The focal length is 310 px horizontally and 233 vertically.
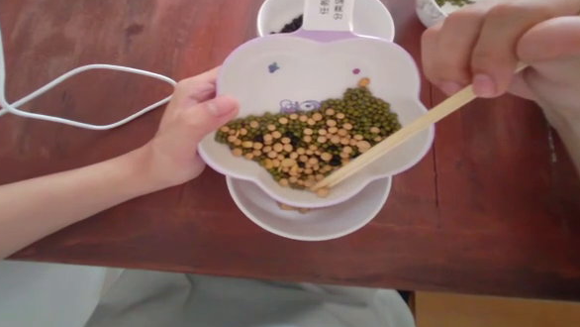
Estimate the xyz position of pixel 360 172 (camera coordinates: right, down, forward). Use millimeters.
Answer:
(45, 6, 222)

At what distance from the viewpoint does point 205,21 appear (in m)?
0.273

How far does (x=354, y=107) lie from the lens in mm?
222

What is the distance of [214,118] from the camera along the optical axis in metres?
0.160

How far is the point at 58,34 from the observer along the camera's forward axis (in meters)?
0.251

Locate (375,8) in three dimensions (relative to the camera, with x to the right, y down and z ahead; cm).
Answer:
(7.9, -17.6, 24.7)

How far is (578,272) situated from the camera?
1.156 feet

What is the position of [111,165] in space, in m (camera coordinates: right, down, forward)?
(-0.126, 0.003, 0.222)

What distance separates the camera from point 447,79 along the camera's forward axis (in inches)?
6.24

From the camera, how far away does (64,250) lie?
27.9 cm

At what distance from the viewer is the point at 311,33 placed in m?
0.156

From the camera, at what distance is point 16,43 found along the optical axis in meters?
0.247
